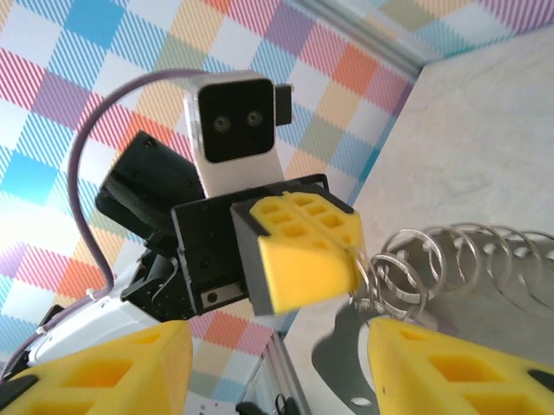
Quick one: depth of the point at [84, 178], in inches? 28.1in
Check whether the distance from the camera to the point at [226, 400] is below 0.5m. no
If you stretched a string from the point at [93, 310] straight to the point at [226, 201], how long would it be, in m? 0.242m
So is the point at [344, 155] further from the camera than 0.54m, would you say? yes
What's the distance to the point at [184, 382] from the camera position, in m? 0.089m
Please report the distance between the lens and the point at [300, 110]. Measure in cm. 77.1cm
